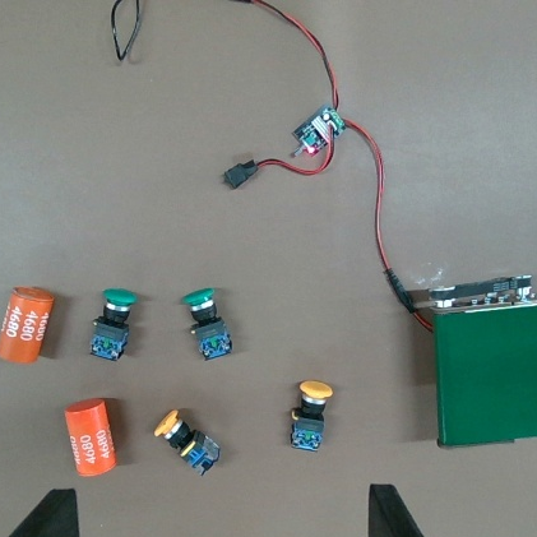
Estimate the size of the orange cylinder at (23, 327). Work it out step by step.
Actual size ≈ 8.6 cm
Opposite edges: (14, 361), (34, 289)
Size in the image = sqrt((34 - 14)^2 + (361 - 289)^2) = 75 px
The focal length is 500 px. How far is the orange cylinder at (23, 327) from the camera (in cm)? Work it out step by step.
Distance from the camera = focal length * actual size / size in the image = 500 * 8.6 / 75 = 57.3 cm
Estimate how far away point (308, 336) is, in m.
0.598
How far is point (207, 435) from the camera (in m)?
0.617
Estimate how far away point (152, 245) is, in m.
0.581
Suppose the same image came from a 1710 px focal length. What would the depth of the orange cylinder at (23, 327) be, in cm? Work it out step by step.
Distance from the camera = focal length * actual size / size in the image = 1710 * 8.6 / 75 = 196.1 cm
